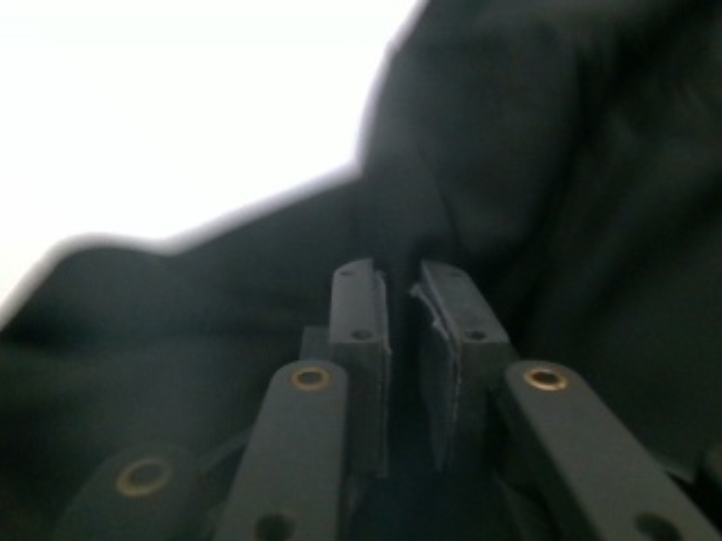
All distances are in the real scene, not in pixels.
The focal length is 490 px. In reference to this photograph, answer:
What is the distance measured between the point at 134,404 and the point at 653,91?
0.20 metres

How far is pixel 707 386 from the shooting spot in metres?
0.13

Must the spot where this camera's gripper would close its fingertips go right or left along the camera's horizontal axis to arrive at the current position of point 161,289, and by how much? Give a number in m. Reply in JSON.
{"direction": "left", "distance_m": 0.063}

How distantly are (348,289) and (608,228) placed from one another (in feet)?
0.34

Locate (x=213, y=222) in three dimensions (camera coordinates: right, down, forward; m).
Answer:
(-0.049, -0.016, 0.162)

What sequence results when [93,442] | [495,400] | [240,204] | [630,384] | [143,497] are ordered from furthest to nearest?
[240,204]
[630,384]
[93,442]
[495,400]
[143,497]

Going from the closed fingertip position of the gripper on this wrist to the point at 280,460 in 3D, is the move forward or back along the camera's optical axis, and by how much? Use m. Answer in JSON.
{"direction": "back", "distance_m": 0.060}

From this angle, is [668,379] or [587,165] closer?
[668,379]

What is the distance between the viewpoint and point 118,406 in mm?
110

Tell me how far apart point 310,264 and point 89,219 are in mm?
83

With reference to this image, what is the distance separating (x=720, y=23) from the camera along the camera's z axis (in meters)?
0.19

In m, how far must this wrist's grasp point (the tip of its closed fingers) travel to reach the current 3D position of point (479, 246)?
0.03

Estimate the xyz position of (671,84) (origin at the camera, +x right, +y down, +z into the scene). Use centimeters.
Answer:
(11.5, -6.9, 18.2)

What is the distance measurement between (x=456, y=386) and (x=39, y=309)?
0.12 m

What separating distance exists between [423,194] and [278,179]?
0.231 feet

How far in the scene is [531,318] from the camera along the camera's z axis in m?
0.14

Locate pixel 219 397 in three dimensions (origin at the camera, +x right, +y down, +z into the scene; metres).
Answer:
(-0.032, 0.029, 0.111)

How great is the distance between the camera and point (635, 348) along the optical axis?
137 millimetres

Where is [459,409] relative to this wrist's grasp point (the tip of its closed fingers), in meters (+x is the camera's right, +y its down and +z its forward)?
(0.008, 0.015, -0.036)

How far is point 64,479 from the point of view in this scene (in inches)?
3.89

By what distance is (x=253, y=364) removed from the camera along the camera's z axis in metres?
0.12

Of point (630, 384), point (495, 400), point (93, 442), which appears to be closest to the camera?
point (495, 400)

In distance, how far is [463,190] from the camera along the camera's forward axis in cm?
13.5

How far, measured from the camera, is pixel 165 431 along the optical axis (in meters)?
0.10

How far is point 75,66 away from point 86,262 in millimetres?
116

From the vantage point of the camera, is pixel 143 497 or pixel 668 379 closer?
pixel 143 497

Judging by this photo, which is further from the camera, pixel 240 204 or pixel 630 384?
pixel 240 204
